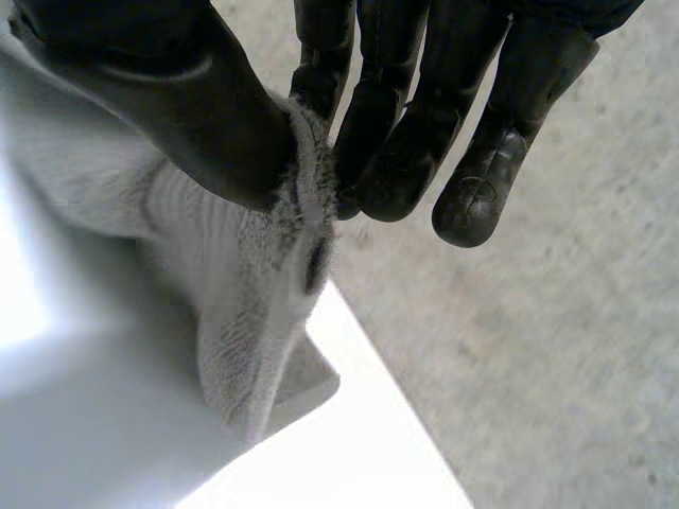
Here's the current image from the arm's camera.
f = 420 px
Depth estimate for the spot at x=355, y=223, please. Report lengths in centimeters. 59.9 cm
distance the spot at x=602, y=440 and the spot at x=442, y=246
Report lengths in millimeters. 302 mm
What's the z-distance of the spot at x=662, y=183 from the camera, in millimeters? 469 mm
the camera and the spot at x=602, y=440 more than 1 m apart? nope
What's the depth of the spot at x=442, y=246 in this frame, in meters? 0.557 m
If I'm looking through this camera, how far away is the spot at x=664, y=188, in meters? 0.469 m
